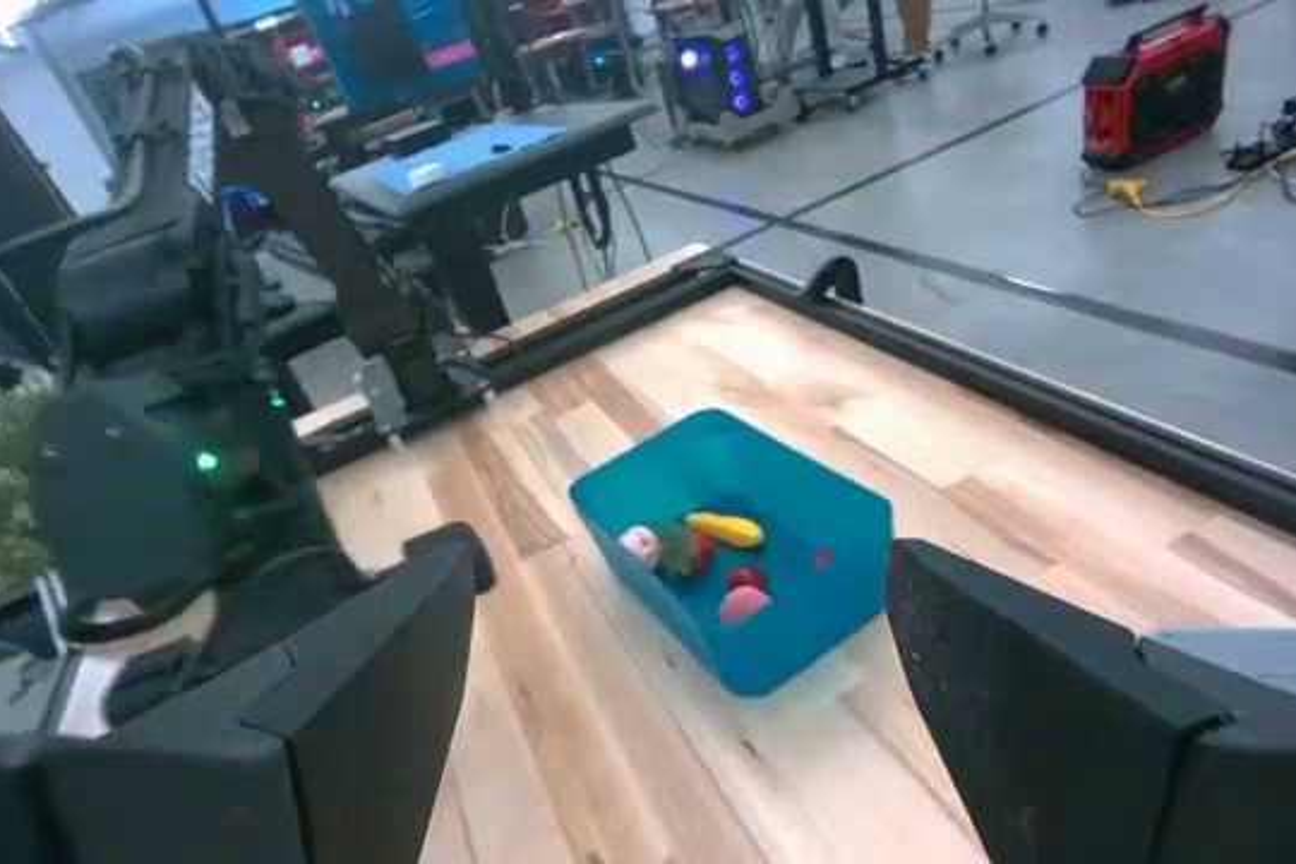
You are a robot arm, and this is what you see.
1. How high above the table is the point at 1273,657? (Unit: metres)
0.015 metres.
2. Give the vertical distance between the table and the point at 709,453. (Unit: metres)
0.037 metres.
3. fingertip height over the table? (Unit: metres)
0.278 metres.
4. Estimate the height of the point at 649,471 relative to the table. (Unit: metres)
0.046 metres.
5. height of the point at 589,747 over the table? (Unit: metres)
0.000 metres.
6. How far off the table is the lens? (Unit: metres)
0.351 metres.
